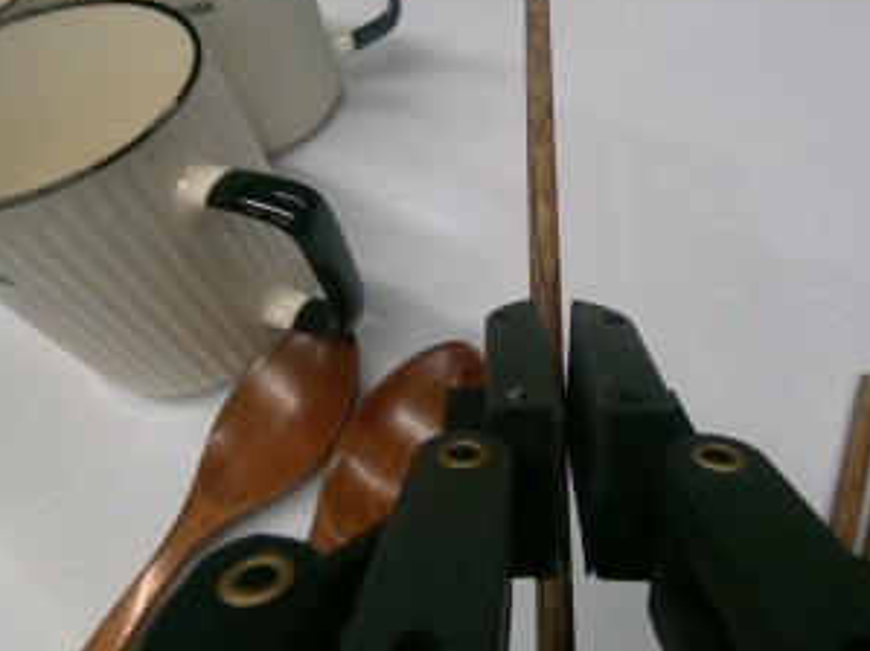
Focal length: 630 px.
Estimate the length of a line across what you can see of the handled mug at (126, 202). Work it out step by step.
True size: about 7.7 cm
Opposite edges: (1, 298), (239, 117)
Size in pixels = sqrt((239 - 1)^2 + (298 - 117)^2) = 299 px
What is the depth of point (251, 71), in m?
0.248
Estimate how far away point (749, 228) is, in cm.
23.5
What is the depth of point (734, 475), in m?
0.066
